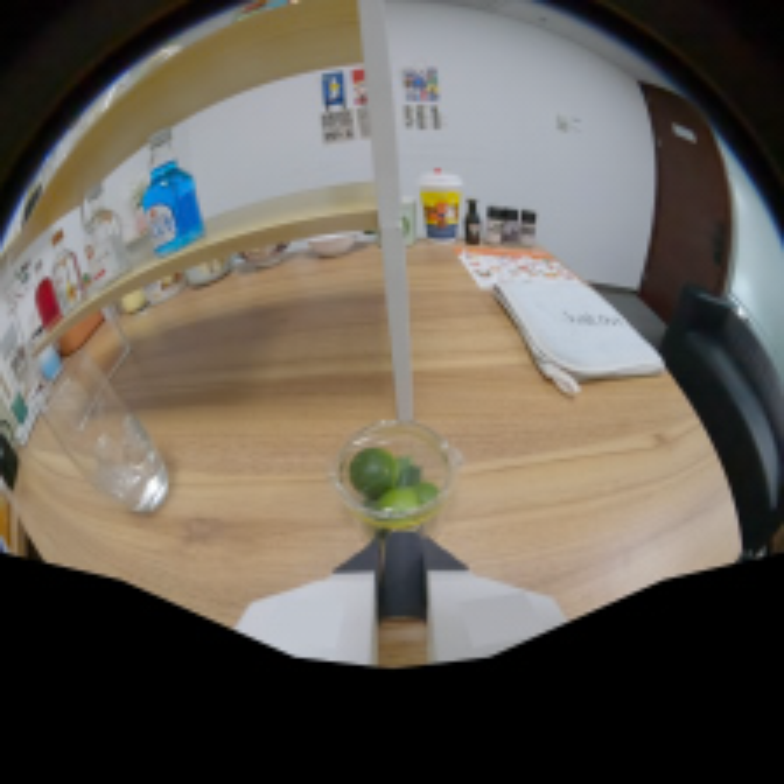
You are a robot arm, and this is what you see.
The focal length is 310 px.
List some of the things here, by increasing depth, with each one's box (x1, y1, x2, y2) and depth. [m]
wooden shelf: [35, 182, 378, 354]; 0.140 m
white fabric pouch: [494, 280, 665, 396]; 0.291 m
yellow paper bucket: [420, 168, 462, 242]; 0.463 m
spice jar: [486, 206, 504, 245]; 0.505 m
small dark bottle: [466, 200, 483, 245]; 0.520 m
spice jar: [500, 210, 522, 245]; 0.523 m

